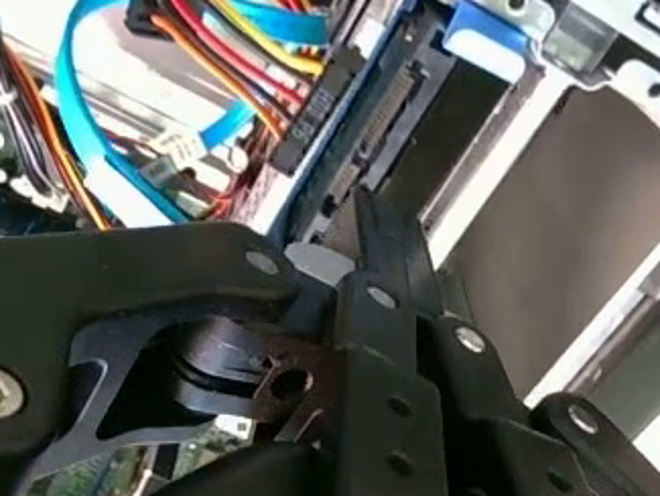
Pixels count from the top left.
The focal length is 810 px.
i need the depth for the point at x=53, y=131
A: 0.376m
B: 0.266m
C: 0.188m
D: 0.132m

B

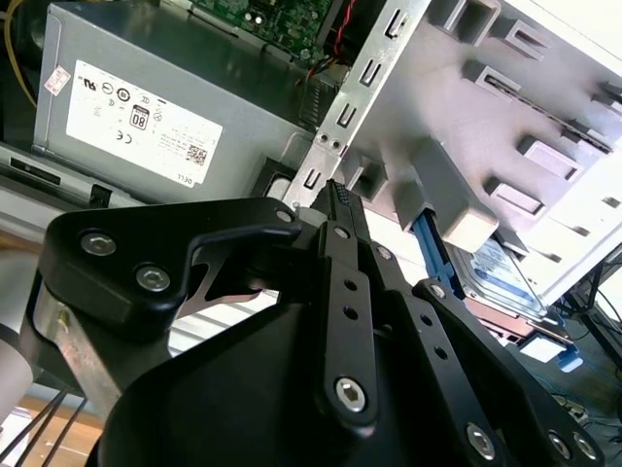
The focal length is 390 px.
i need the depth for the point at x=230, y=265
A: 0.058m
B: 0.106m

B

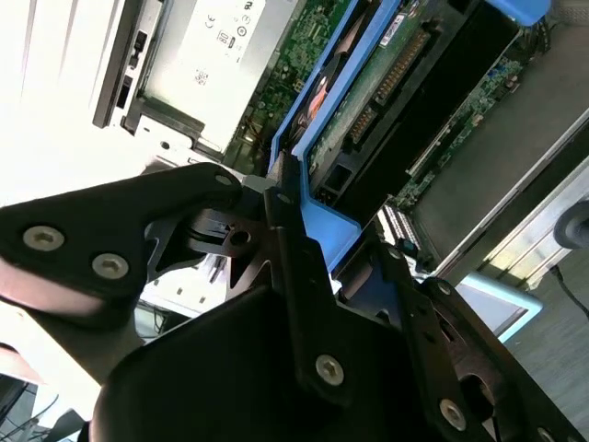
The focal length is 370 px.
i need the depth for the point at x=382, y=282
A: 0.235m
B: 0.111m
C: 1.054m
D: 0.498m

B

